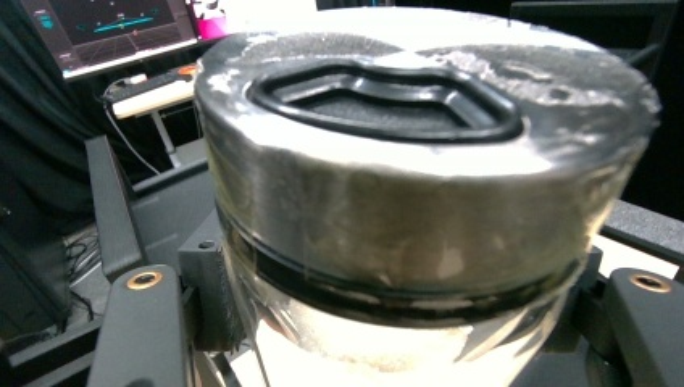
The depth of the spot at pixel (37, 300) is 1.21 meters.
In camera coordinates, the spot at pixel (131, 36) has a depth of 1.44 meters.
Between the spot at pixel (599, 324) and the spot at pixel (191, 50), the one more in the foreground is the spot at pixel (599, 324).
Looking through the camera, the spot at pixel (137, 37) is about 1.46 meters away.
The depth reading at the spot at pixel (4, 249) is 1.10 meters.
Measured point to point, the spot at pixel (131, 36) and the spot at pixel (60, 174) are 0.73 meters apart.
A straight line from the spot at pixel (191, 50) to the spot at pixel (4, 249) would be 1.06 meters long.
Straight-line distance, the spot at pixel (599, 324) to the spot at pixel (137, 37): 1.80 meters.
